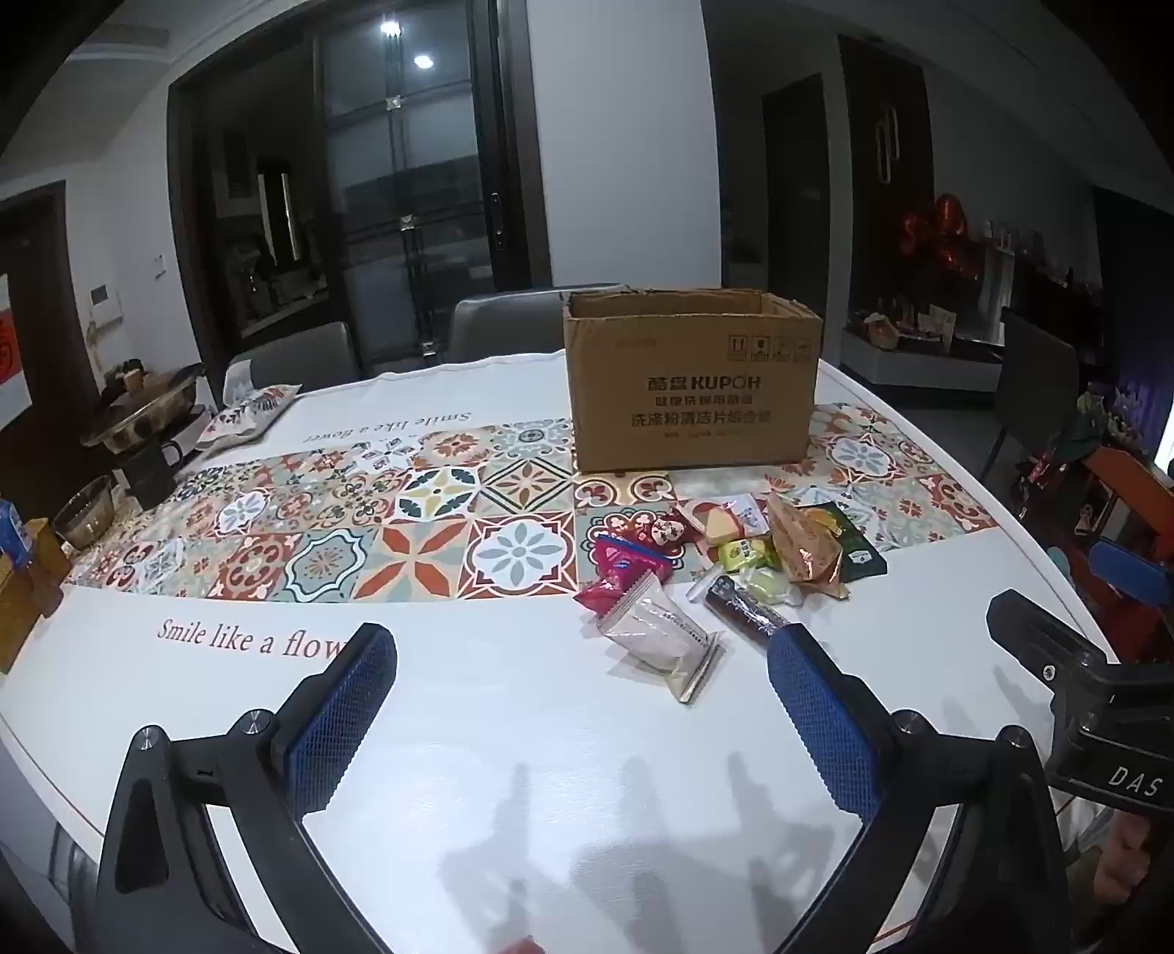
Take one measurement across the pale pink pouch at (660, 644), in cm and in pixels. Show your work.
Physical size ~ 3.6 cm
Edges: (642, 663), (688, 617)
Size in the image = sqrt((688 - 642)**2 + (663 - 617)**2) = 65 px
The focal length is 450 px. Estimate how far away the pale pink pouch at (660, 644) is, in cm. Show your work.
Depth = focal length * physical size / size in the image = 450 * 3.6 / 65 = 24.9 cm
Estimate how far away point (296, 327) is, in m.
2.083
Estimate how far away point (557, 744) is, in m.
0.219
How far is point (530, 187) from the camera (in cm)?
120.4
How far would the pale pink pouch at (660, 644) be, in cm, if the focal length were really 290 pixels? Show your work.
Depth = focal length * physical size / size in the image = 290 * 3.6 / 65 = 16.1 cm
